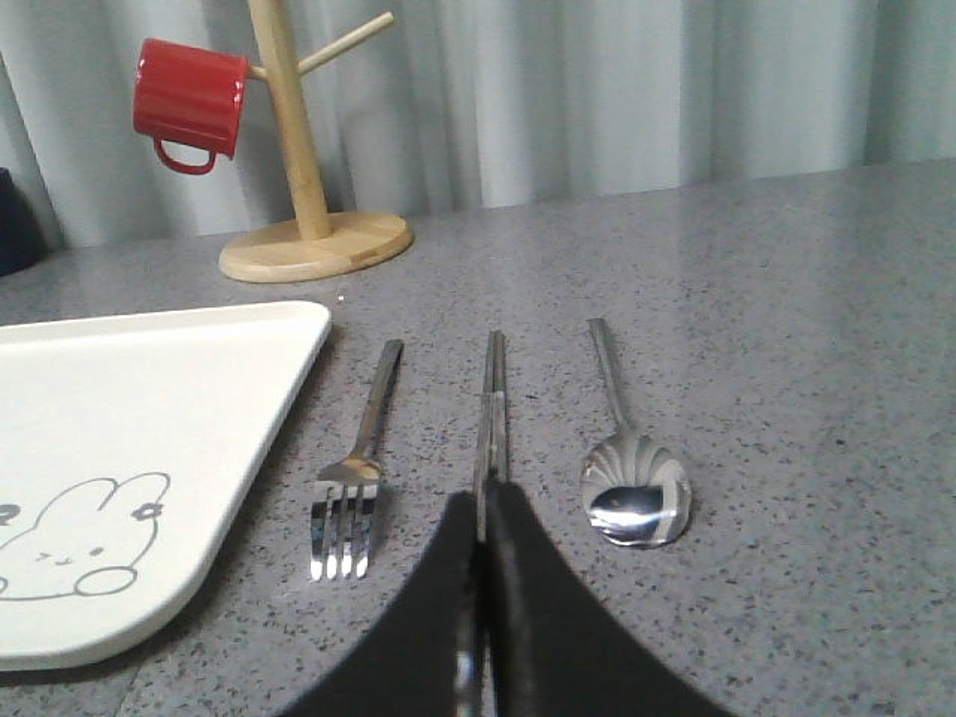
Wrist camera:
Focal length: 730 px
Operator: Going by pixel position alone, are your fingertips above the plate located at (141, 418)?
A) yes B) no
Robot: B)
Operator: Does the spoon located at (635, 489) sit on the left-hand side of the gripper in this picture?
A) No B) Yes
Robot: A)
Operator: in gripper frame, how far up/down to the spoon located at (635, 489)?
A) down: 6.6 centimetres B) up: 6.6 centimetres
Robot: A)
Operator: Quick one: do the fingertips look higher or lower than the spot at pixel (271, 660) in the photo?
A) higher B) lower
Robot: A)
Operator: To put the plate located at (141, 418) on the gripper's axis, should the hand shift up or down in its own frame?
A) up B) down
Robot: B)
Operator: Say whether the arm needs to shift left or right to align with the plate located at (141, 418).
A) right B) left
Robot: B)
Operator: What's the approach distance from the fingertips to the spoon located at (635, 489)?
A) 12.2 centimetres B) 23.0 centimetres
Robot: A)
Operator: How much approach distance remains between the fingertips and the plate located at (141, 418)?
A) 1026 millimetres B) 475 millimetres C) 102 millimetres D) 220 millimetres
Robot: D)
